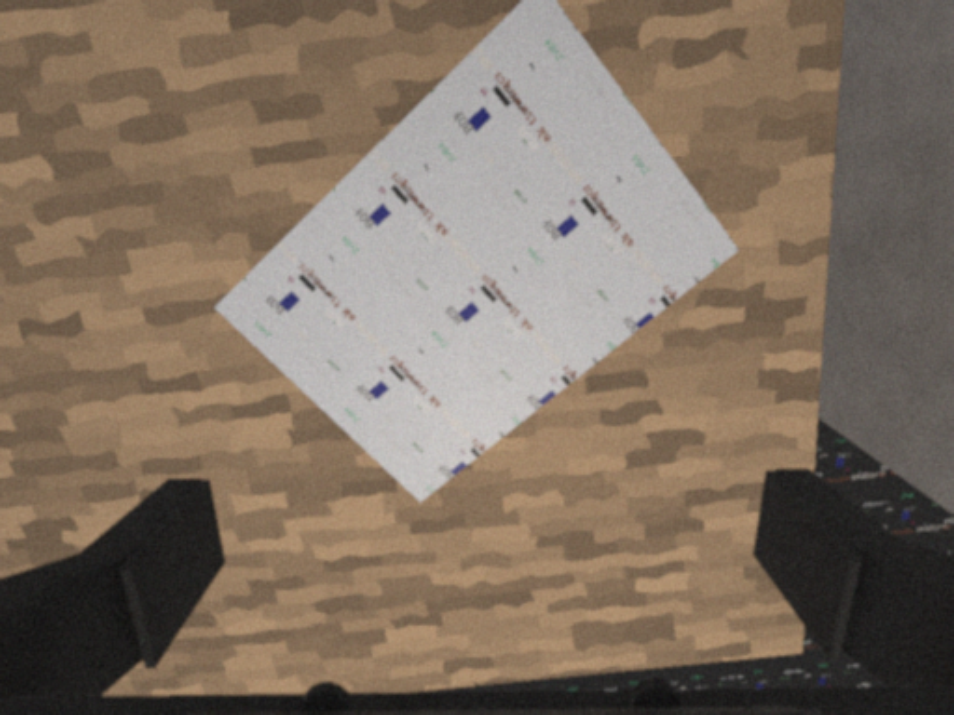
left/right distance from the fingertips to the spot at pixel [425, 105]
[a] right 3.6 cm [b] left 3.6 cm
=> [b]
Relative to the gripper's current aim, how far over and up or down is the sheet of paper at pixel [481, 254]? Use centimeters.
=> left 0.0 cm / up 1.3 cm
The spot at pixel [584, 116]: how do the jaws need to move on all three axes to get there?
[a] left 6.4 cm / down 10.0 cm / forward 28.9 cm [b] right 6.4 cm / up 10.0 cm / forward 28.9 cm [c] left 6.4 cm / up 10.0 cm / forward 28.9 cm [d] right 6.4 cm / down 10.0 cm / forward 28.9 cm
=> [b]
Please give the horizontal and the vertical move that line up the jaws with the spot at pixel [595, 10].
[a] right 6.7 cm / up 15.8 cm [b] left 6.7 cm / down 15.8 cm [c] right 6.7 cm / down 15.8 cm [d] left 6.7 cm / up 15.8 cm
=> [a]
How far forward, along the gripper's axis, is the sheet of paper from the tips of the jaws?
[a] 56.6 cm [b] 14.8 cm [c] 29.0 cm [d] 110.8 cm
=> [c]
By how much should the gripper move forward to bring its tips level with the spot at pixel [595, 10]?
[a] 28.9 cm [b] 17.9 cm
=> [a]
